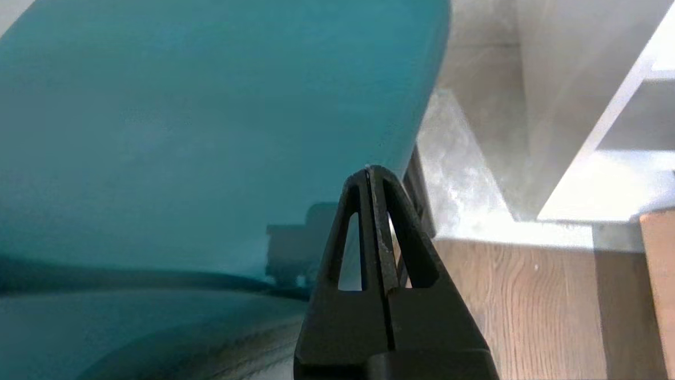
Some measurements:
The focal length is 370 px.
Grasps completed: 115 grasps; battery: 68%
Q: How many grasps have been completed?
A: 115 grasps have been completed.
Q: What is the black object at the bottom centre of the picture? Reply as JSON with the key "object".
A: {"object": "robot gripper"}
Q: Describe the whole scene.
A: A large, smooth teal surface with a seam or fold fills the left side of the view, with a black gripper in front of it. On the right, a white piece that looks like furniture stands over a floor that is partly grey and partly wood-patterned.
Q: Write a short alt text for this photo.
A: Black gripper beside a smooth teal surface
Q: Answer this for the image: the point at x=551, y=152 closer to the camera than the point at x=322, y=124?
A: No
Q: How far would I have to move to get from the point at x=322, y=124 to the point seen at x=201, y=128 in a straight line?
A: About 86 mm
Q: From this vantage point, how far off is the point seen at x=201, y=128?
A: About 253 mm
